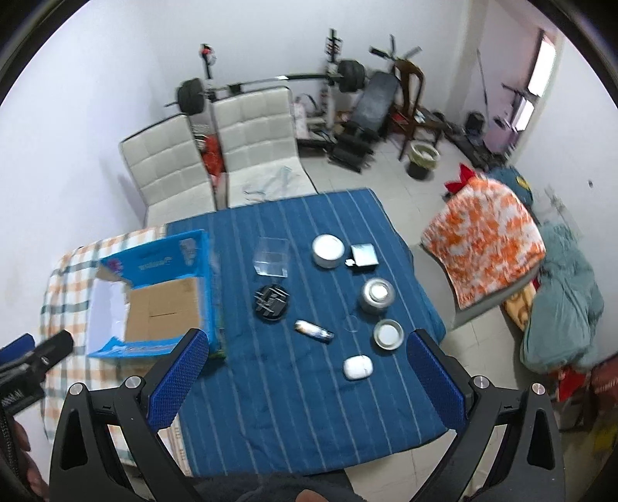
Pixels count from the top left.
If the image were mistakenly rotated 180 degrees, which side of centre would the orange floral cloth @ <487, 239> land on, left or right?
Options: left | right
left
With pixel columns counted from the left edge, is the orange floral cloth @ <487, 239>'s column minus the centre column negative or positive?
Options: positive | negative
positive
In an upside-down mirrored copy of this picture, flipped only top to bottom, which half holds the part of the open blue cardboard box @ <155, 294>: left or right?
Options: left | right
left
